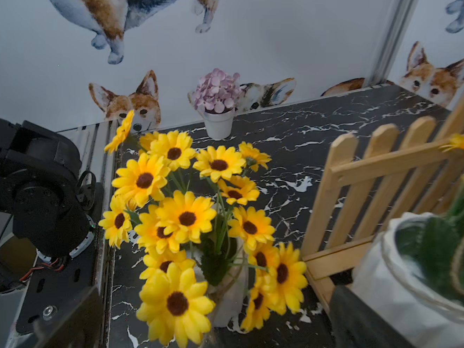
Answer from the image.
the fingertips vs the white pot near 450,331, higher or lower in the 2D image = higher
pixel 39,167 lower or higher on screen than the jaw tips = higher
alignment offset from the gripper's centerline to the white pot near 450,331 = 15.8 centimetres to the right; 7.7 centimetres down
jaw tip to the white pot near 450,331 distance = 17.9 centimetres
